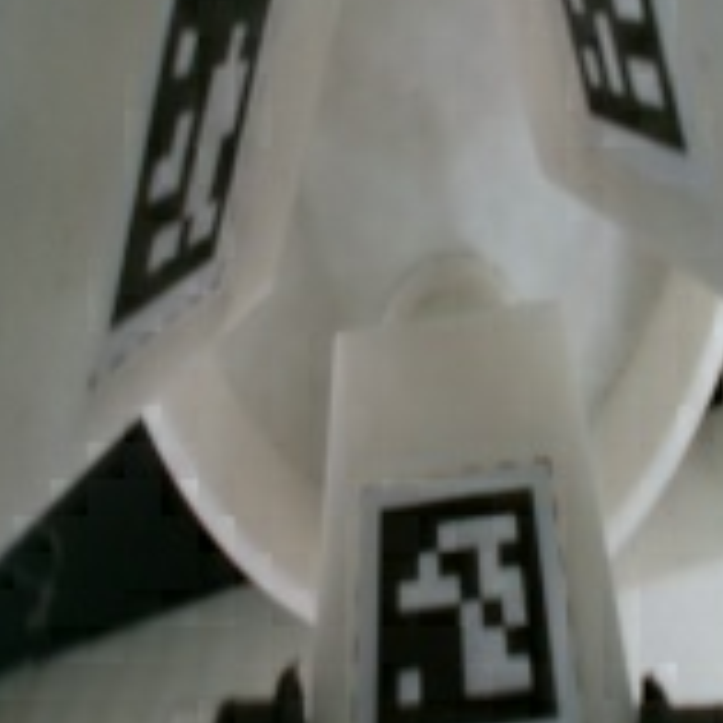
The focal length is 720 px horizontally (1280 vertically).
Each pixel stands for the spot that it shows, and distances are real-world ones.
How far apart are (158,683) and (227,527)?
33mm

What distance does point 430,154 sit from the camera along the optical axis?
12.6cm

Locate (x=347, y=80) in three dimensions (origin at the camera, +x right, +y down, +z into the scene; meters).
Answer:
(-0.002, -0.027, 0.125)

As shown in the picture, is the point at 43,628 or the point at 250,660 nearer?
the point at 250,660

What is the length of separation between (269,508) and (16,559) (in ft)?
0.22

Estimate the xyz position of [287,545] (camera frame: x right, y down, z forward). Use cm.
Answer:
(-1.2, 1.7, 12.3)

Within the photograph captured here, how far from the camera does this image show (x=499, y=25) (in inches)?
4.74

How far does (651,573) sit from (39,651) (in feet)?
0.42

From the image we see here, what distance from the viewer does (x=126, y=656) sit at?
148 millimetres

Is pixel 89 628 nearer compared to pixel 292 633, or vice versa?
pixel 292 633

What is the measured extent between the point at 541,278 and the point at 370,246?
0.101 feet

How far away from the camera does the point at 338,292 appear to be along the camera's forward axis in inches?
5.17

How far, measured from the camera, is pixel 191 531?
0.514ft

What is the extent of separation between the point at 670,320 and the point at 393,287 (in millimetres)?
48

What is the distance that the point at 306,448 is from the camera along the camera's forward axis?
0.439 ft

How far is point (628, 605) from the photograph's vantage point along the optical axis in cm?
11.8

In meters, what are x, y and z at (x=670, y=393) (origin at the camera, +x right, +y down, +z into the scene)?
(0.051, 0.003, 0.117)

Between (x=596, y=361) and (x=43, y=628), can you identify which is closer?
(x=596, y=361)

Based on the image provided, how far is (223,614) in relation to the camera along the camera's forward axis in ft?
0.48

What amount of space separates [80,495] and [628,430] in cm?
11.0

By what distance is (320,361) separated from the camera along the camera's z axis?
0.435 ft
